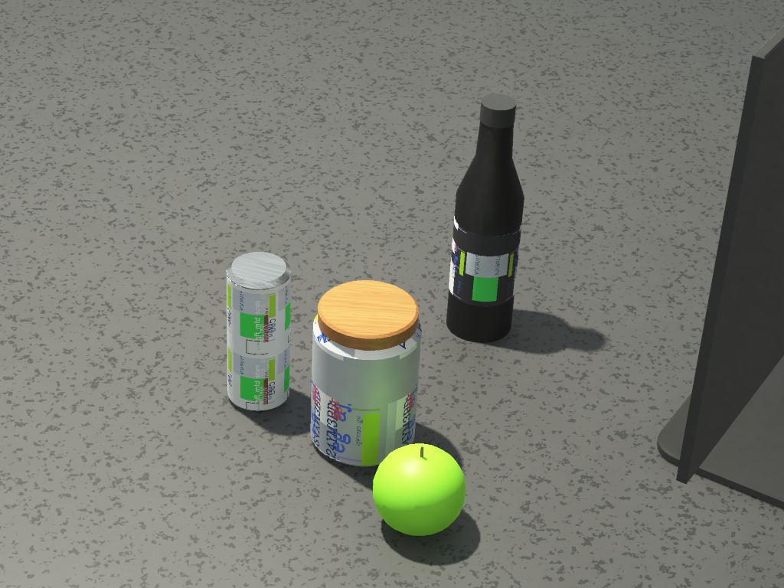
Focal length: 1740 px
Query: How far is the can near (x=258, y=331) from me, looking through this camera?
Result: It's 1.43 meters away.
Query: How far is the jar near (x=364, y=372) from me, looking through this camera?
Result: It's 1.37 meters away.
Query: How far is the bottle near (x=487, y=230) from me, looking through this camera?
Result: It's 1.52 meters away.
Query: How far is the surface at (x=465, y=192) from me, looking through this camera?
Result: It's 1.51 meters away.
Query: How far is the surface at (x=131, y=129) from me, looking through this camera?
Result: It's 1.88 meters away.
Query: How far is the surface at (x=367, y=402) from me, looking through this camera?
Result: It's 1.39 meters away.
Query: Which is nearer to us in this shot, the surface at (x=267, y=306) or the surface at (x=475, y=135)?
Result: That's the surface at (x=267, y=306).
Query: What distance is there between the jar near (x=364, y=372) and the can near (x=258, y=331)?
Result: Around 0.11 meters.
